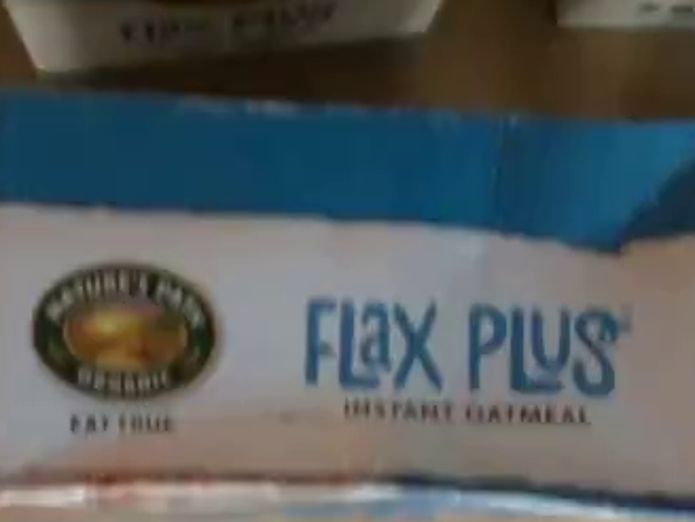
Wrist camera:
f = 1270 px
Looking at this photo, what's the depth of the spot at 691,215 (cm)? The camera is 21.2 cm from the spot at 691,215.
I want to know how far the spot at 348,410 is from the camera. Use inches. It's roughly 8.0 in from the lens.
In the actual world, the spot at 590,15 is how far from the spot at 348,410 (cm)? Roughly 24.8 cm in a straight line.
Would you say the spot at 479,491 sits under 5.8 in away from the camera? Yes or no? No.
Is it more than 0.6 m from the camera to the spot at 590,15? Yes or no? No.
